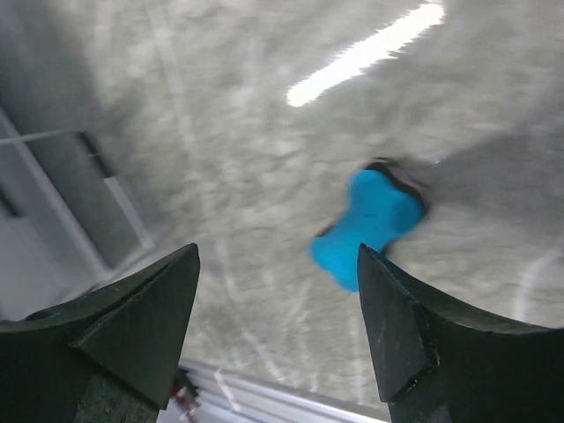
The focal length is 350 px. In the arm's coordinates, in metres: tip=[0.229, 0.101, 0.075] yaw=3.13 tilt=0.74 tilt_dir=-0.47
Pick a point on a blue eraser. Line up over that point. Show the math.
Blue eraser: pixel (386, 207)
Spot straight below the gripper: (351, 196)
Offset right in the picture ≈ 0.028 m
Offset up in the picture ≈ 0.012 m (measured parallel to the ground, though from here the point appears below the landing spot)
Picture right, in the arm's axes = (cos(yaw), sin(yaw)) = (cos(3.13), sin(3.13)) = (-1.000, 0.012)
Picture up, in the arm's axes = (-sin(yaw), cos(yaw)) = (-0.012, -1.000)
Move = offset right × picture right + offset up × picture up = 0.028 × (-1.000, 0.012) + 0.012 × (-0.012, -1.000) = (-0.028, -0.012) m
Goal = tip + move = (0.229, 0.101) + (-0.028, -0.012) = (0.201, 0.089) m
Length of the move = √((-0.028)² + (-0.012)²) = 0.030 m
Lined up to begin with (within 0.02 m)? 0.030 ≥ 0.02, so no
